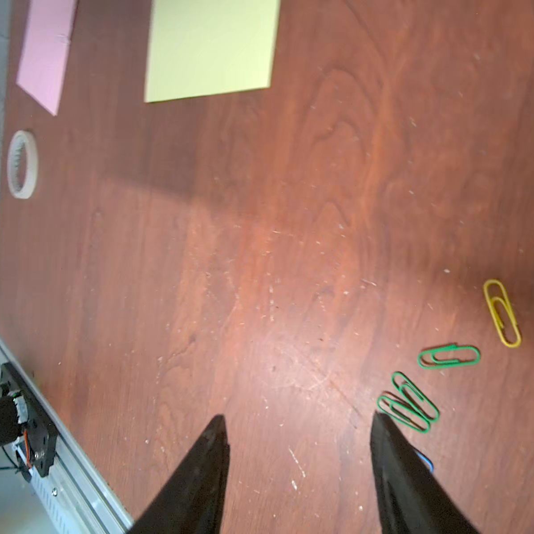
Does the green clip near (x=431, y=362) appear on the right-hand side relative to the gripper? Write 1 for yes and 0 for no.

1

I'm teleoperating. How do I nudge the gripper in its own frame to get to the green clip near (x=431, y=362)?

right 0.065 m; down 0.023 m; forward 0.053 m

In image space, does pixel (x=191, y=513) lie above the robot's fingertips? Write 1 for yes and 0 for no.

0

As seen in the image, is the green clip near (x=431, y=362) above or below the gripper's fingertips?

above

